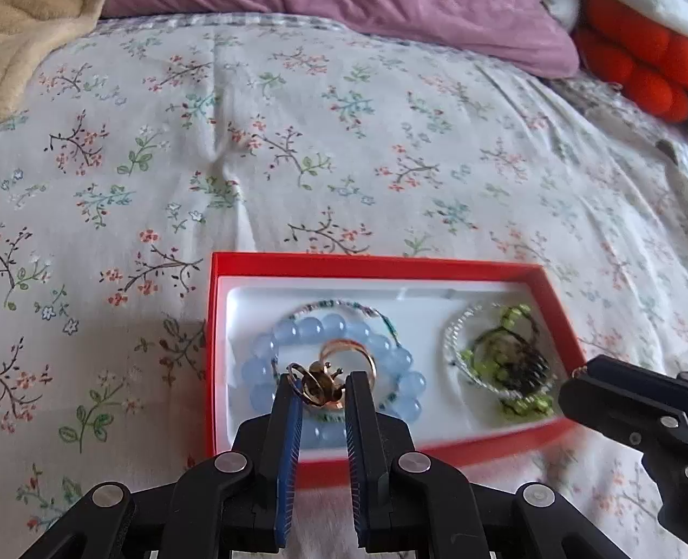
When the spot at pixel (x=250, y=175) and the spot at pixel (x=120, y=235) are compared by camera distance, the farther is the spot at pixel (x=250, y=175).
The range from the camera to the spot at pixel (x=368, y=469) is 8 centimeters.
Along the camera's viewing axis, the spot at pixel (x=218, y=484) is 7 centimeters out.
